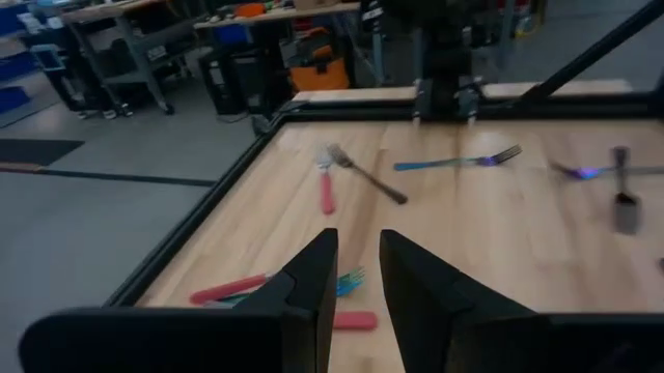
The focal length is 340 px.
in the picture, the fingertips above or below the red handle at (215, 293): above
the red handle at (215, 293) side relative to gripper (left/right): left
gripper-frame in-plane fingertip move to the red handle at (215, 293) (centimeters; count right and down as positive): [-15.6, 20.2]
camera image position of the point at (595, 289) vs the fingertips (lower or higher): lower
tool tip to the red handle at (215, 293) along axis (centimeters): 24.2
